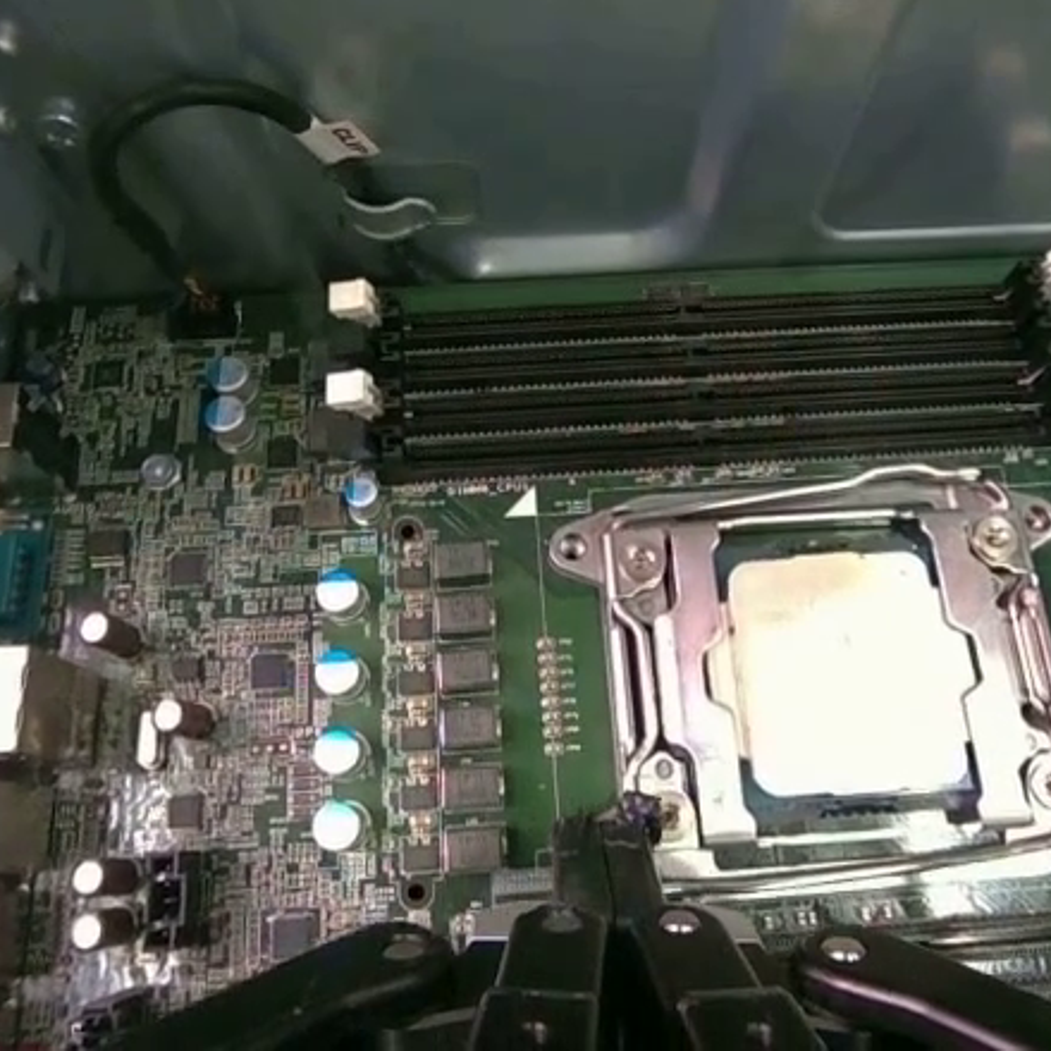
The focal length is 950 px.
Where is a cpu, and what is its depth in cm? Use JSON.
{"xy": [849, 674], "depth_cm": 17.4}
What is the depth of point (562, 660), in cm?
18.2
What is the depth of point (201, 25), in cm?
14.7
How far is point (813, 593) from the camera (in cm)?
17.9
